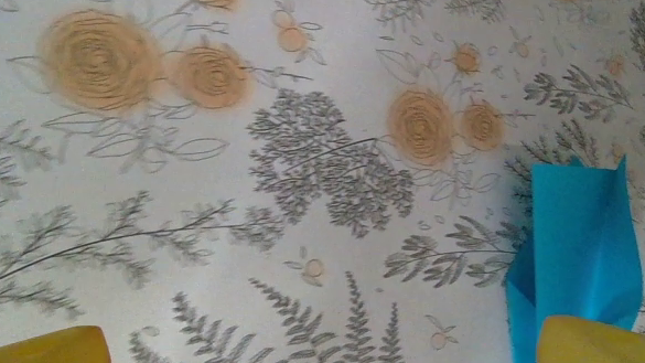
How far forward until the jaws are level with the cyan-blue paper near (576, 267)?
110 mm or so.
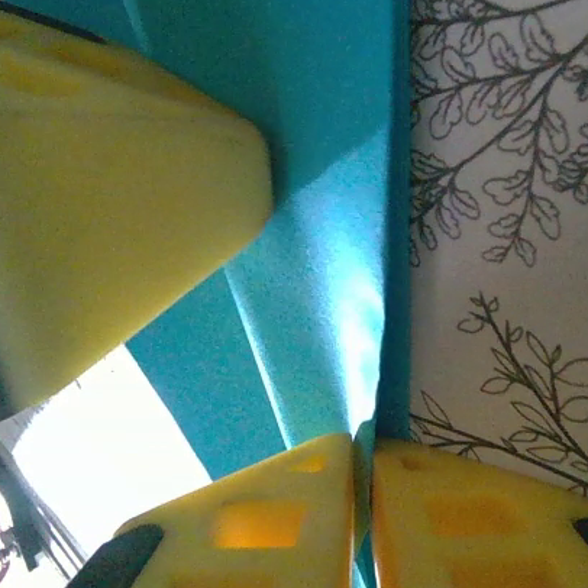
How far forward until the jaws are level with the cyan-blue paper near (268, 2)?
8 mm or so.
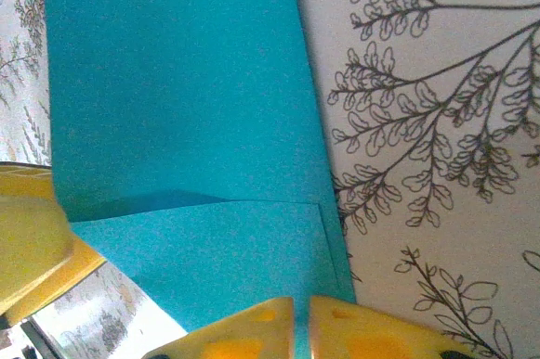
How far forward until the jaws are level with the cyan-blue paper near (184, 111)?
24 mm or so.
